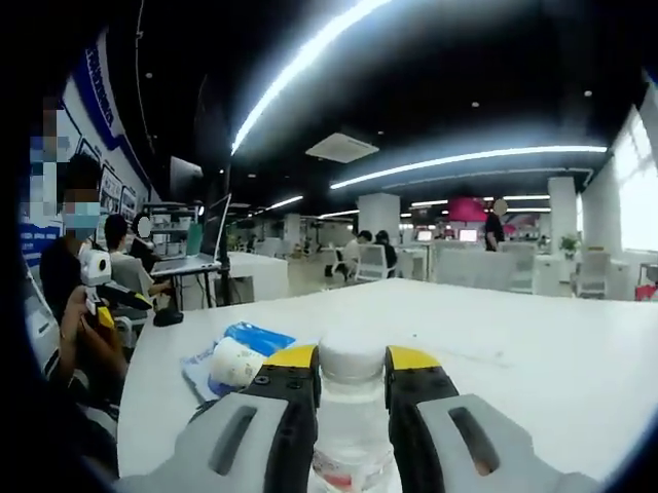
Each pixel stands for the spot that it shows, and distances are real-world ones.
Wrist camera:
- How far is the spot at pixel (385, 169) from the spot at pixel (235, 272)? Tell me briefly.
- ~3.84 meters
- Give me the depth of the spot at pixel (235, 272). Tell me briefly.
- Maybe 1.86 meters.
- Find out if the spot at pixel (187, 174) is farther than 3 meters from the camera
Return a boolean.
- False
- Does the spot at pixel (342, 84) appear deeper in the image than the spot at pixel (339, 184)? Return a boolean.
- False
